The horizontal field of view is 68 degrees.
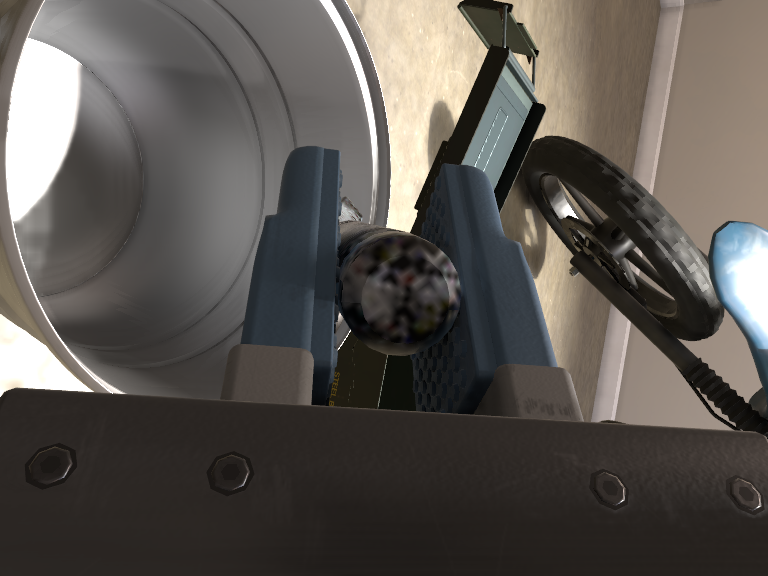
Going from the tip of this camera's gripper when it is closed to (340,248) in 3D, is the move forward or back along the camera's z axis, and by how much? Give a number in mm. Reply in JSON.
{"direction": "back", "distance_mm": 18}

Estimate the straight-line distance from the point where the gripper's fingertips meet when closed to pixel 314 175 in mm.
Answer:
27

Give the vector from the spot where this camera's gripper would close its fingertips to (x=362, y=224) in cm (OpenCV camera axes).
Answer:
(-0.4, 0.0, 0.5)

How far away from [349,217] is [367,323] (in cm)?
19.7

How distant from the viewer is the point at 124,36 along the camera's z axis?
432 millimetres

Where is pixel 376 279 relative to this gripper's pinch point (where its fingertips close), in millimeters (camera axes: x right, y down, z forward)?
(0, 13, -43)

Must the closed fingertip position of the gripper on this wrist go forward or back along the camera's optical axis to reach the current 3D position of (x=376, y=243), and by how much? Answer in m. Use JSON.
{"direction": "back", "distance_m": 0.040}

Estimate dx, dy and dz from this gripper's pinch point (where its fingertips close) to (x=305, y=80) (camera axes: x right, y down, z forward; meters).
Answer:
(-0.057, -0.139, 0.294)

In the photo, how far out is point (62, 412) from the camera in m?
0.062

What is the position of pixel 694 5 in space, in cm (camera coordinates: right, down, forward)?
(149.0, -135.5, 275.0)

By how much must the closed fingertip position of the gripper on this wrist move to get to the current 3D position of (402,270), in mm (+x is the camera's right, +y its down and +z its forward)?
(4, 12, -42)

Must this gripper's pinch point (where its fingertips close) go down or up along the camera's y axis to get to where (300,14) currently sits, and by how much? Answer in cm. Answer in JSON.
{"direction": "up", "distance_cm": 16.6}

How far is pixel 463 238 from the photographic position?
10.3 centimetres

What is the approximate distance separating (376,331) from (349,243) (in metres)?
0.024

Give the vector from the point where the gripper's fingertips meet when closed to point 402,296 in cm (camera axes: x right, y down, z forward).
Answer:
(0.4, 1.6, -4.1)

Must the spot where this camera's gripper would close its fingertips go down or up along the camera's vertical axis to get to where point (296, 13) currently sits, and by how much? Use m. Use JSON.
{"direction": "up", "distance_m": 0.166}

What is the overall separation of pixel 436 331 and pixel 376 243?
0.055ft

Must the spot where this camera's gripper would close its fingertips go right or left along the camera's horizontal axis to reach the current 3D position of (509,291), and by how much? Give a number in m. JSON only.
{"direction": "right", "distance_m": 0.022}

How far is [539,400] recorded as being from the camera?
0.263 feet

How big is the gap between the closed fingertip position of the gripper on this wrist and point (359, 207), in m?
0.323
